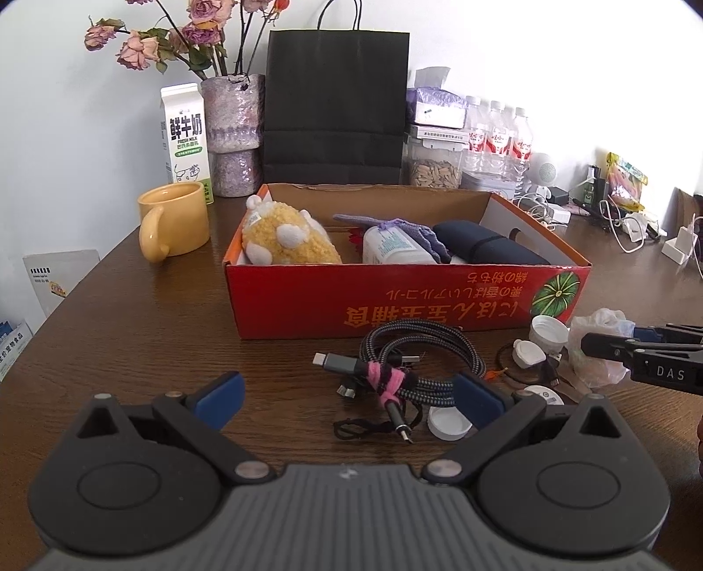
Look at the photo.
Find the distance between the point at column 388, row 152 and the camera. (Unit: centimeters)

I'd say 56.1cm.

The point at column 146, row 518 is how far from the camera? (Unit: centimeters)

Roughly 3.8cm.

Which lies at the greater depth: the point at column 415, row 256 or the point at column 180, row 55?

That would be the point at column 180, row 55.

